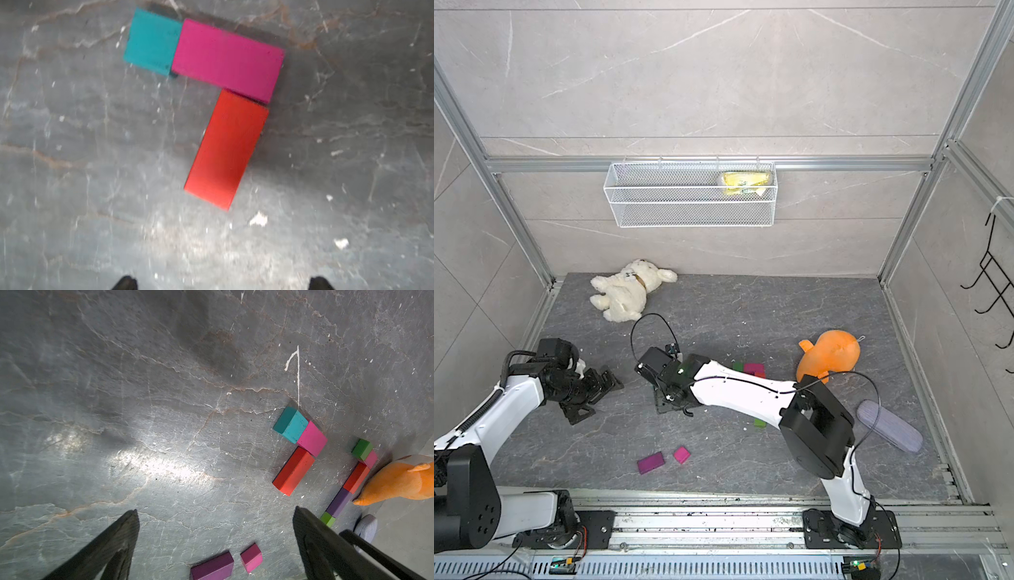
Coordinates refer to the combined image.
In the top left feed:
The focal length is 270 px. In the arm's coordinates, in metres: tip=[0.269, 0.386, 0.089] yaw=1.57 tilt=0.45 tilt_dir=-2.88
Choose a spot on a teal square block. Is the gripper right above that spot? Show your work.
Teal square block: pixel (152, 42)
Where the gripper would land: (245, 216)
Error right in the image ≈ -0.054 m
Error up in the image ≈ 0.099 m
Image right, in the arm's axes = (cos(yaw), sin(yaw)) = (cos(1.57), sin(1.57)) = (0.001, 1.000)
Image up, in the arm's axes = (-sin(yaw), cos(yaw)) = (-1.000, 0.001)
Move = error right * image right + error up * image up = -0.054 * (0.001, 1.000) + 0.099 * (-1.000, 0.001) = (-0.099, -0.054) m
New position = tip + move = (0.269, 0.386) + (-0.099, -0.054) = (0.170, 0.332) m
Distance to move = sqrt((-0.099)^2 + (-0.054)^2) = 0.113 m
Lined up (within 0.02 m)? 0.113 >= 0.02, so no
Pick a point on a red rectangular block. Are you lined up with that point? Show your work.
Red rectangular block: pixel (227, 148)
Where the gripper would land: (245, 216)
Error right in the image ≈ -0.009 m
Error up in the image ≈ 0.041 m
Image right, in the arm's axes = (cos(yaw), sin(yaw)) = (cos(1.57), sin(1.57)) = (0.001, 1.000)
Image up, in the arm's axes = (-sin(yaw), cos(yaw)) = (-1.000, 0.001)
Move = error right * image right + error up * image up = -0.009 * (0.001, 1.000) + 0.041 * (-1.000, 0.001) = (-0.041, -0.009) m
New position = tip + move = (0.269, 0.386) + (-0.041, -0.009) = (0.228, 0.377) m
Distance to move = sqrt((-0.041)^2 + (-0.009)^2) = 0.042 m
Lined up (within 0.02 m)? 0.042 >= 0.02, so no
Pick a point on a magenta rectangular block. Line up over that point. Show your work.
Magenta rectangular block: pixel (227, 60)
Where the gripper would land: (245, 216)
Error right in the image ≈ -0.010 m
Error up in the image ≈ 0.088 m
Image right, in the arm's axes = (cos(yaw), sin(yaw)) = (cos(1.57), sin(1.57)) = (0.001, 1.000)
Image up, in the arm's axes = (-sin(yaw), cos(yaw)) = (-1.000, 0.001)
Move = error right * image right + error up * image up = -0.010 * (0.001, 1.000) + 0.088 * (-1.000, 0.001) = (-0.088, -0.010) m
New position = tip + move = (0.269, 0.386) + (-0.088, -0.010) = (0.181, 0.376) m
Distance to move = sqrt((-0.088)^2 + (-0.010)^2) = 0.089 m
Lined up before the move (within 0.02 m)? 0.089 >= 0.02, so no
